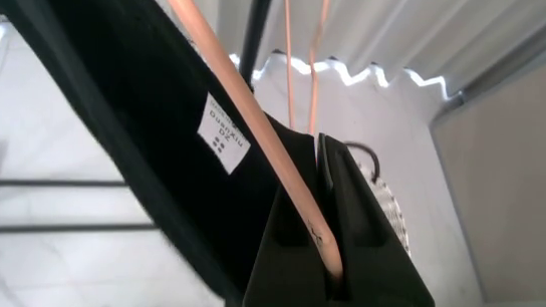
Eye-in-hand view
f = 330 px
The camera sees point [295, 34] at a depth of 131.5 centimeters.
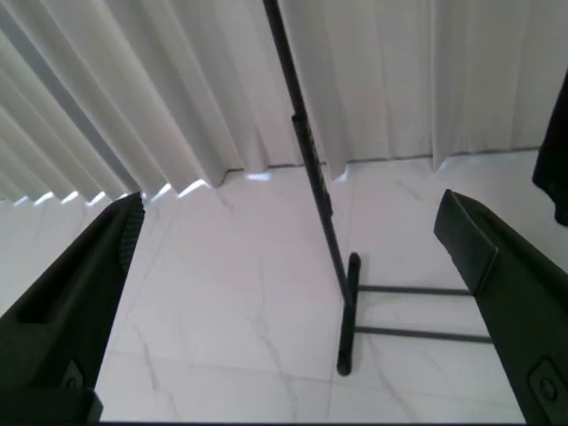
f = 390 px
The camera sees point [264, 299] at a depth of 133.4 centimeters.
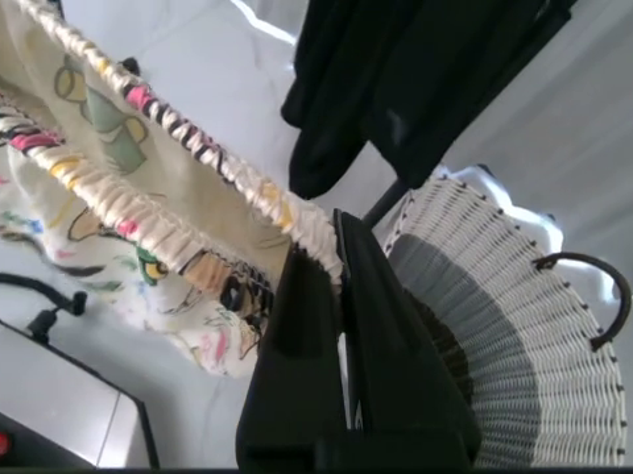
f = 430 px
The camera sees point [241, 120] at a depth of 116.1 centimeters.
